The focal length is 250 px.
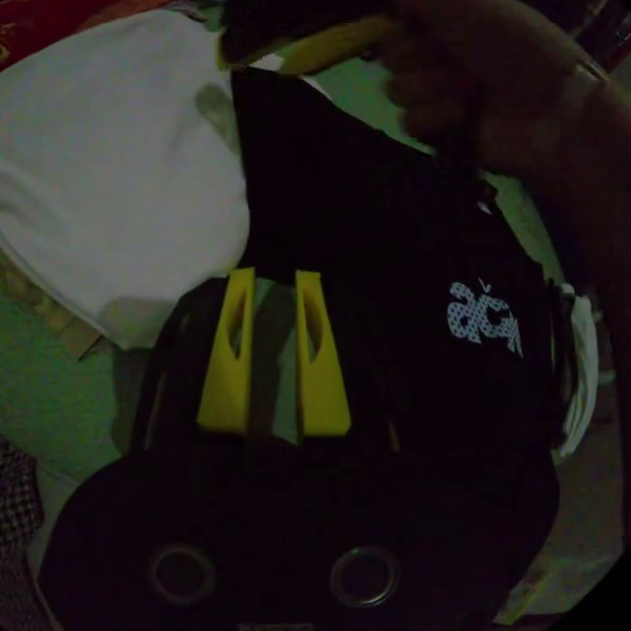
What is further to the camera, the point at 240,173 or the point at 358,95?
the point at 358,95

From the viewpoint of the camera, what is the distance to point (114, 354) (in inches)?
4.93

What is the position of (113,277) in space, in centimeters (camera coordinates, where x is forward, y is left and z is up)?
(9.8, 10.2, 1.7)

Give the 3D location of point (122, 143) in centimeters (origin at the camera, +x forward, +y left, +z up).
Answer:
(9.8, 11.6, 10.4)

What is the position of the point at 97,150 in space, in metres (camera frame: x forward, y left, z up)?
(0.089, 0.129, 0.096)

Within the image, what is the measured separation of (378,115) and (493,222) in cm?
28.2

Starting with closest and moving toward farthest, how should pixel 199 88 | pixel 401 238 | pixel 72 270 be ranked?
pixel 72 270 → pixel 199 88 → pixel 401 238

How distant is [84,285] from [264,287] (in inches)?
4.75

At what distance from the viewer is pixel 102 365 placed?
0.396 feet

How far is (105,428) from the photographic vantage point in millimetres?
115

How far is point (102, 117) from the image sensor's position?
0.088 metres

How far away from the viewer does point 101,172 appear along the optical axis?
0.303 feet

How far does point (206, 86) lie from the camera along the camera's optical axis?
130 millimetres

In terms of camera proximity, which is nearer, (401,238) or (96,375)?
(96,375)

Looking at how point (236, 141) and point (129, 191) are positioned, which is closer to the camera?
point (129, 191)

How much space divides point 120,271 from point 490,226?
52.1cm

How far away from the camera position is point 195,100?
12.6cm

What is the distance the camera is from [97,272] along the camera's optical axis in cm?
9.4

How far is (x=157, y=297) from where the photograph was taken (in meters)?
0.111

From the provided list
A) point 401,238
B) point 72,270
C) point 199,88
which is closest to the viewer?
point 72,270

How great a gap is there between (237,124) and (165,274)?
0.414 feet

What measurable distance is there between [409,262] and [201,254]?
21.4cm
